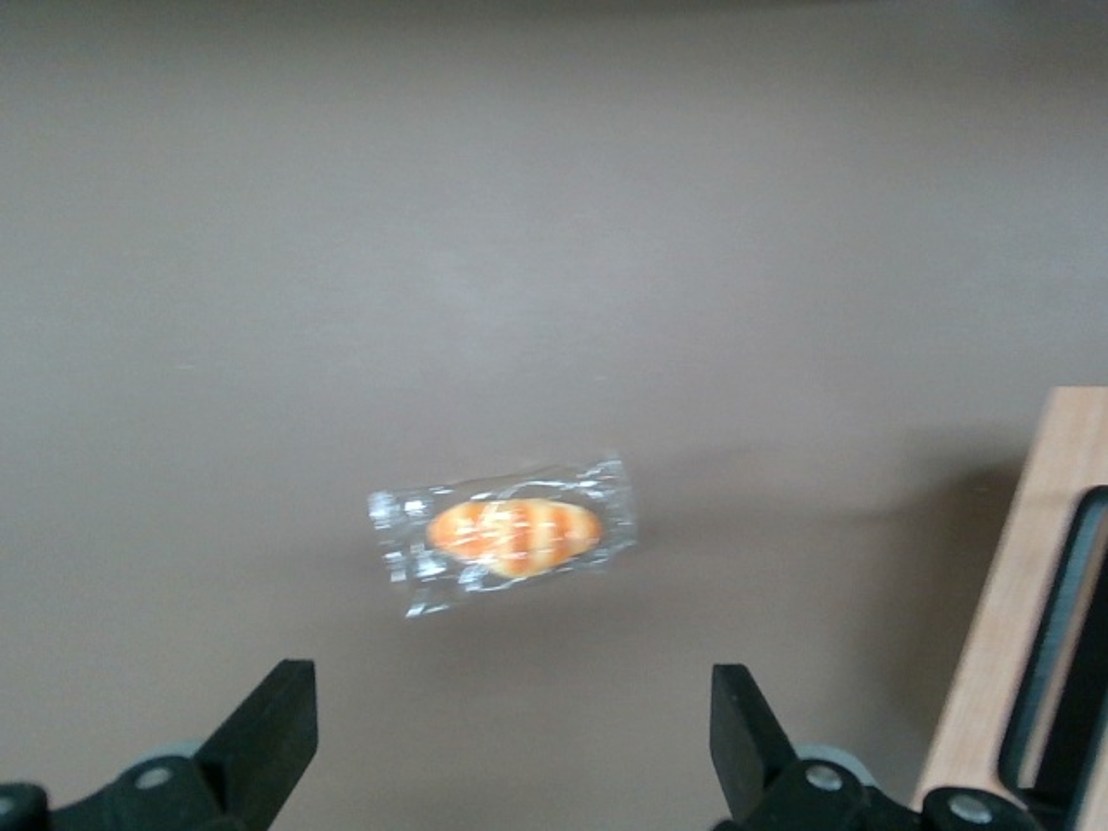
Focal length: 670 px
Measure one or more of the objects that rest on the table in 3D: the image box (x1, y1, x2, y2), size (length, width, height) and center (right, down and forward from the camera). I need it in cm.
plastic wrapped bread: [369, 457, 635, 616], [20.7, 10.0, 2.7], [-3.6, 9.6, 54.1] cm

